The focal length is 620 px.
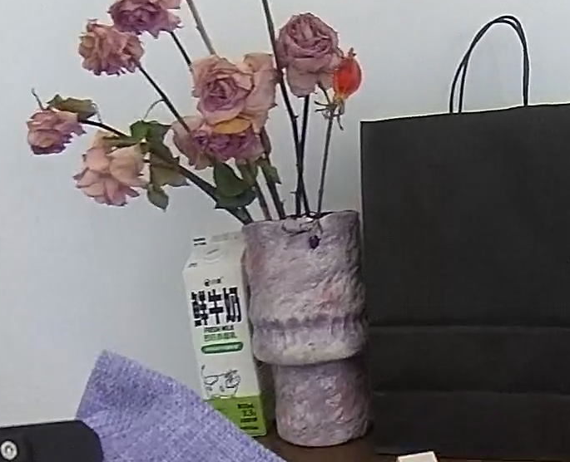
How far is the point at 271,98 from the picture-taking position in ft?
1.831

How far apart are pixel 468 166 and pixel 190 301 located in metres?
0.342

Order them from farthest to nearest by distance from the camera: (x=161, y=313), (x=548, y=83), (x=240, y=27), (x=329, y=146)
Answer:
(x=161, y=313), (x=240, y=27), (x=329, y=146), (x=548, y=83)

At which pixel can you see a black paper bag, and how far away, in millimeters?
(498,278), 528 millimeters

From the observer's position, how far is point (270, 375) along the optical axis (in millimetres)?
713

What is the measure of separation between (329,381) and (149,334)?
34.8cm

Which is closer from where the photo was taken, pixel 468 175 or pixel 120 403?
pixel 120 403

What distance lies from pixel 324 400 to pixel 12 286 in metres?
0.680

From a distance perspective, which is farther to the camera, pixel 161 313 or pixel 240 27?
pixel 161 313

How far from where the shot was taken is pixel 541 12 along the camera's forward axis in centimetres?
59.5

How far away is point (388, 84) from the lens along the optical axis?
68.1 cm

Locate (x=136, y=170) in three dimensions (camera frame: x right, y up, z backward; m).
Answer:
(-0.148, 0.065, -0.610)

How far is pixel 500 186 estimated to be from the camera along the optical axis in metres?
0.529

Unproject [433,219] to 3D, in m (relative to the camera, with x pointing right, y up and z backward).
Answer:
(0.134, 0.012, -0.561)

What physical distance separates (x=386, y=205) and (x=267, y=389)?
0.874ft

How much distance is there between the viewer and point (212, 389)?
27.59 inches

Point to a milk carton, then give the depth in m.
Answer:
[221,336], 0.695 m

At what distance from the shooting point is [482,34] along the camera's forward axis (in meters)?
0.610

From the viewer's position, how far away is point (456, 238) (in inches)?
21.63
